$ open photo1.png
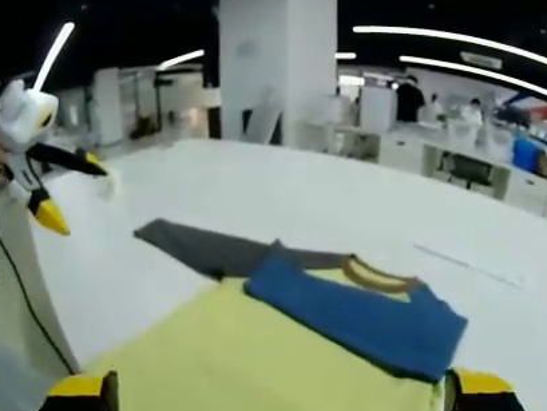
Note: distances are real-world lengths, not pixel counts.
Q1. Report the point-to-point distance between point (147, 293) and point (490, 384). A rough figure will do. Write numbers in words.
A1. seventeen inches

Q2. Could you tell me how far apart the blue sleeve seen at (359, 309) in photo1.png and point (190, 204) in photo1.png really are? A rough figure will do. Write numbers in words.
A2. twenty-one inches

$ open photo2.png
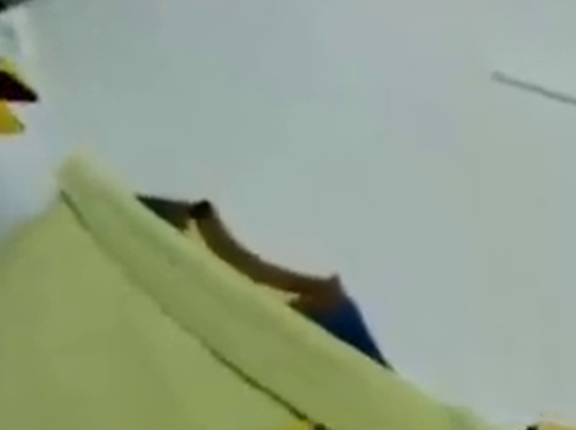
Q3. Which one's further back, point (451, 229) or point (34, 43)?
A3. point (34, 43)

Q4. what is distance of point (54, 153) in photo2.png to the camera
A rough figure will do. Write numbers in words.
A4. eighteen inches

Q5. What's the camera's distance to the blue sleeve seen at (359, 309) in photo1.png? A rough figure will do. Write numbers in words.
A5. fourteen inches

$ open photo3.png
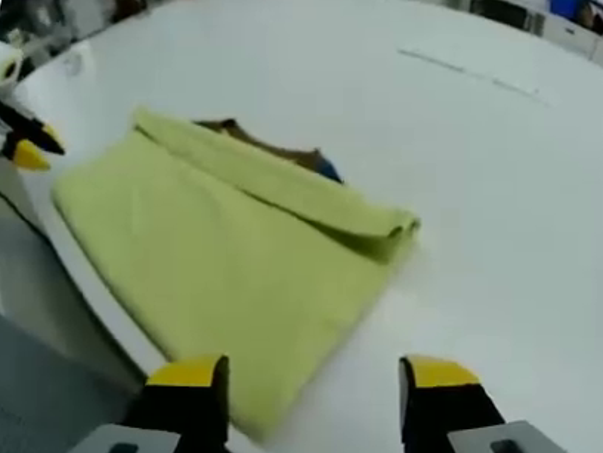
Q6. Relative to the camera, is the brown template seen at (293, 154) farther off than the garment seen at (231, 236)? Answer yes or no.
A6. yes

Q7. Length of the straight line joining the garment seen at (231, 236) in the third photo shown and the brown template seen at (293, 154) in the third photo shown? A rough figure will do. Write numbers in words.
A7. four inches

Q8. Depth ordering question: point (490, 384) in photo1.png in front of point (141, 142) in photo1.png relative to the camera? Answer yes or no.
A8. yes

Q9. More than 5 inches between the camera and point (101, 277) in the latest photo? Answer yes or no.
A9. yes

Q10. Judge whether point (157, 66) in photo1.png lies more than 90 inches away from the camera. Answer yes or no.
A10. yes

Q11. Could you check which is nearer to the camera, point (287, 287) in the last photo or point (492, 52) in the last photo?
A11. point (287, 287) in the last photo

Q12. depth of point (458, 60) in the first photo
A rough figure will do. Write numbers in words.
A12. one hundred eighty-seven inches

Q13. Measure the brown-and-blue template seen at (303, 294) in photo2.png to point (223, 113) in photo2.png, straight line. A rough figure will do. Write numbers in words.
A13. ten inches

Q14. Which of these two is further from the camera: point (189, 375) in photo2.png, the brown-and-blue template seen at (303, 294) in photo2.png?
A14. the brown-and-blue template seen at (303, 294) in photo2.png

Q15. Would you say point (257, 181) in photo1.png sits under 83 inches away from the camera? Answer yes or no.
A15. yes

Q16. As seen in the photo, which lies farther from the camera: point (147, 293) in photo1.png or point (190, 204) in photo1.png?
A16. point (190, 204) in photo1.png

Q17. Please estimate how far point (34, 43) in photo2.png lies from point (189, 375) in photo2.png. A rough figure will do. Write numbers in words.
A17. thirty-six inches

